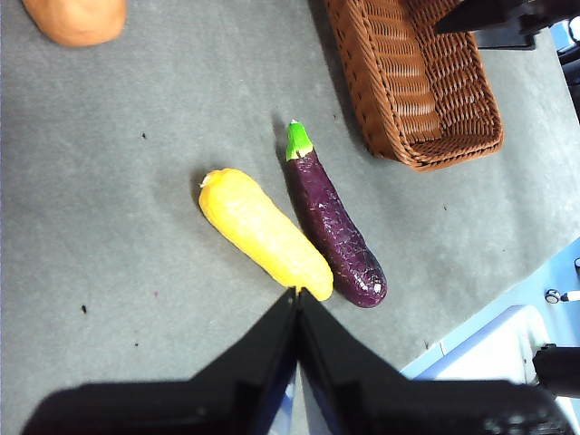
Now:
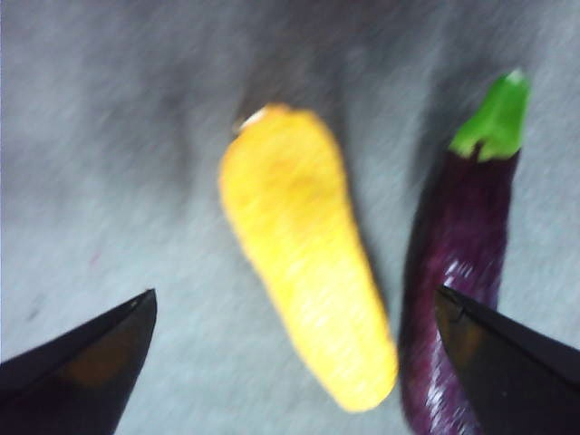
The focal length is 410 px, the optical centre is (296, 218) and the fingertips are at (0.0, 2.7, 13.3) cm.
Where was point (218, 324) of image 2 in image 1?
[236, 300]
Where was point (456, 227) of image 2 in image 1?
[311, 188]
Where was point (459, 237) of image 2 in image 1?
[314, 192]
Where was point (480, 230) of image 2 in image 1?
[321, 184]
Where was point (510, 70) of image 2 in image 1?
[289, 123]
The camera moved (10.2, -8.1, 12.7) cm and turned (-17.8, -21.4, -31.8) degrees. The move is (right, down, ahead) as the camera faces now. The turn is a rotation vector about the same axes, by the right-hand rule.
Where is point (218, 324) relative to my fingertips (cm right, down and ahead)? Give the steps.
Same point in image 1: (236, 300)
Lens distortion: small
Corrected for the turn = (236, 300) rotated by (17.8, 21.4, 31.8) degrees = (385, 175)
Parallax in x = 385 − 218 = 167 px
Pixels from centre = 385 − 296 = 89 px
Depth = (focal length × move right − pixels from centre × move ahead) ÷ parallax = (410 × 10.2 − 89 × 12.7) ÷ 167 = (4182 − 1130.3) ÷ 167 = 3051.7 ÷ 167 = 18.3 cm
Right of the camera = (x − centre x) × depth ÷ focal length = (218 − 296) × 18.3 ÷ 410 = -3.5 cm
Down from the camera = (y − centre y) × depth ÷ focal length = (324 − 218) × 18.3 ÷ 410 = 4.7 cm
From the fingertips = (right, down, depth) − fingertips = (-3.5, 4.7, 18.3) − (0.0, 2.7, 13.3) = (-3.5, 2.0, 5.0) cm
Between the fingers? no
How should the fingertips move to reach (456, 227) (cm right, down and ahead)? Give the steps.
Same point in image 1: (311, 188)
Lens distortion: small
Corrected for the turn = (311, 188) rotated by (17.8, 21.4, 31.8) degrees = (530, 111)
Parallax in y = 111 − 227 = -116 px
Pixels from centre = 111 − 218 = -107 px
Depth = (focal length × move down − pixels from centre × move ahead) ÷ parallax = (410 × (-8.1) − (-107) × 12.7) ÷ (-116) = (-3321 − (-1358.9)) ÷ (-116) = -1962.1 ÷ (-116) = 16.9 cm
Right of the camera = (x − centre x) × depth ÷ focal length = (456 − 296) × 16.9 ÷ 410 = 6.6 cm
Down from the camera = (y − centre y) × depth ÷ focal length = (227 − 218) × 16.9 ÷ 410 = 0.4 cm
From the fingertips = (right, down, depth) − fingertips = (6.6, 0.4, 16.9) − (0.0, 2.7, 13.3) = (6.6, -2.3, 3.6) cm
Between the fingers? no
